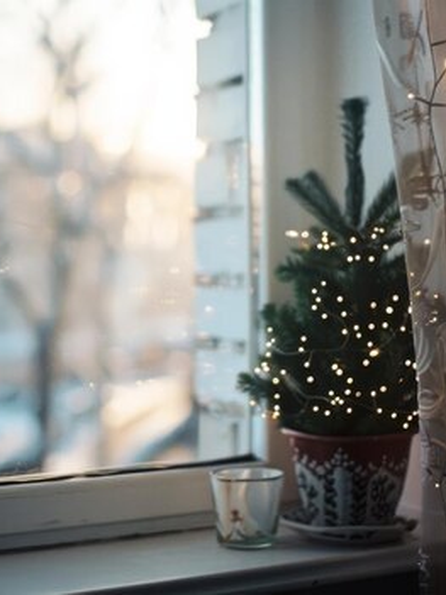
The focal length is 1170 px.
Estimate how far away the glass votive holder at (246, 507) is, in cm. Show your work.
Edge pixels: (246, 466), (246, 549)
Physical span: about 11.1 cm
Apparent span = 549 - 466 = 83 px
Distance from the camera = focal length * physical span / apparent span = 1170 * 11.1 / 83 = 156.5 cm
